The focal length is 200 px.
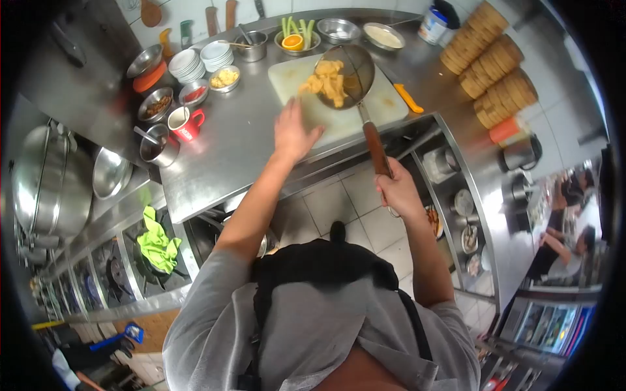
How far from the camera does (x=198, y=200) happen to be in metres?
0.50

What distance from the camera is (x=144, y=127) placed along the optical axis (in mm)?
448

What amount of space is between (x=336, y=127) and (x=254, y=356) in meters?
0.54

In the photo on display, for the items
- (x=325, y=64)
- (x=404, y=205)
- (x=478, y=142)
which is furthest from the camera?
(x=478, y=142)

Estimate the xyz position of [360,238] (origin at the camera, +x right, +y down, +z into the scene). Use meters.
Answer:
(0.352, 0.300, 1.333)

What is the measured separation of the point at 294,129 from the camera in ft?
1.41

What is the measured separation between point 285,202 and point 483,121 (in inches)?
52.36

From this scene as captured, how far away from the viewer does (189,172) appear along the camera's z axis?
52.1cm

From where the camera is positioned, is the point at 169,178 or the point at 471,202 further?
the point at 471,202

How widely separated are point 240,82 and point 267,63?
15.9 cm

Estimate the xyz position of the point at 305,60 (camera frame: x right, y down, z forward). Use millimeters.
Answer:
(-11, -447, 563)

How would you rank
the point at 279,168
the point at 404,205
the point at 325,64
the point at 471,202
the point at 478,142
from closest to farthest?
the point at 404,205 → the point at 279,168 → the point at 325,64 → the point at 478,142 → the point at 471,202

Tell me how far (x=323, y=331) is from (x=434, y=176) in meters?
0.99

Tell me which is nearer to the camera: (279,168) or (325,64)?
(279,168)

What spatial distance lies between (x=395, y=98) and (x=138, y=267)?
1158 millimetres

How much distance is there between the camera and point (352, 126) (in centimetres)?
52.6

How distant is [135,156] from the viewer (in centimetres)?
41.9

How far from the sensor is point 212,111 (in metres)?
0.55

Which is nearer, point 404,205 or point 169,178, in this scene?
point 404,205

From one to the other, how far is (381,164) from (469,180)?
541 mm

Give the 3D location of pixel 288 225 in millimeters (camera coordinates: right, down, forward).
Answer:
(-143, 210, 1372)

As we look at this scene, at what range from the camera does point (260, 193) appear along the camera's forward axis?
379mm

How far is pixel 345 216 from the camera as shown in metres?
1.37
